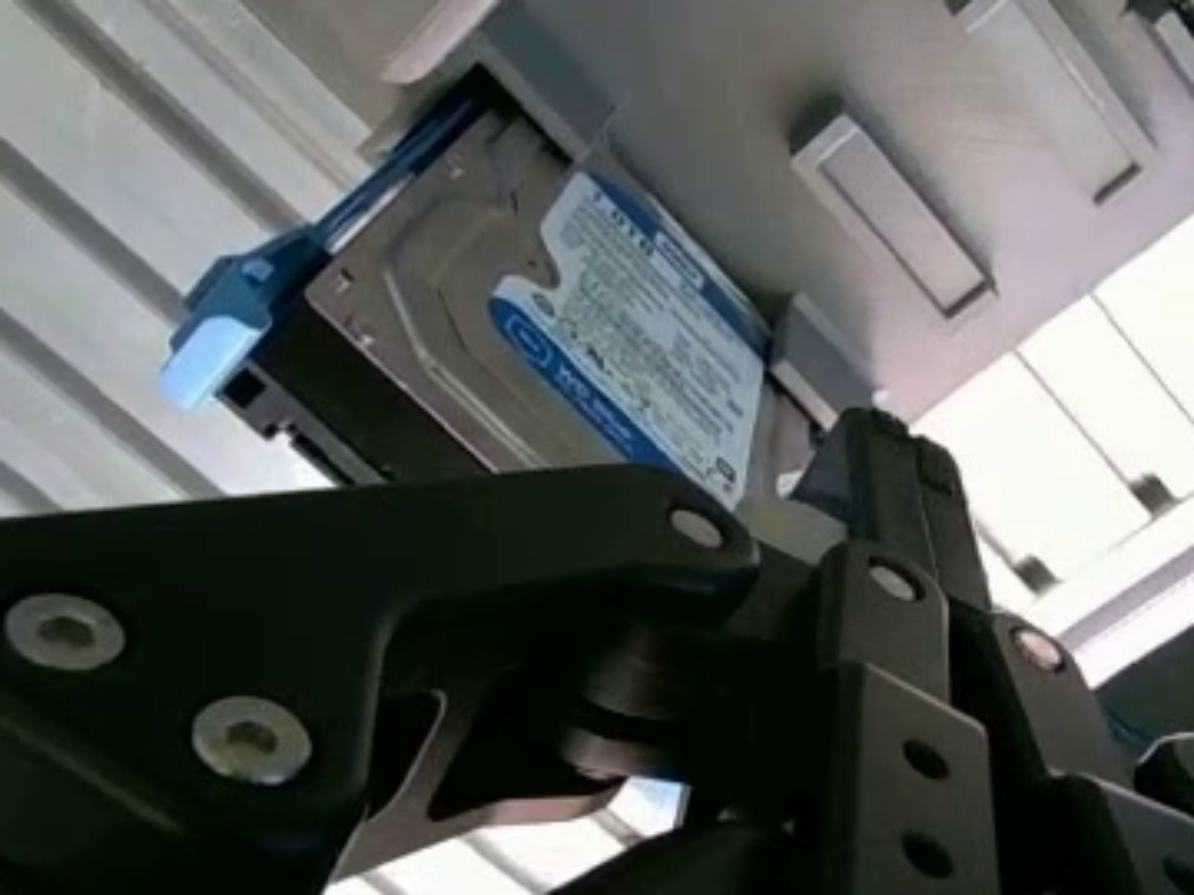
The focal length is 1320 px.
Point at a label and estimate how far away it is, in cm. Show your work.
Location: (645, 336)
Edges: (545, 241), (751, 438)
Span in pixels = √((751 - 545)² + (438 - 241)²) = 285 px
True span ≈ 5.6 cm
Depth = focal length × true span / span in pixels = 1320 × 5.6 / 285 = 25.9 cm
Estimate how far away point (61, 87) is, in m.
0.309
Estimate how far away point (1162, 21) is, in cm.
26.6
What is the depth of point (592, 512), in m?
0.110
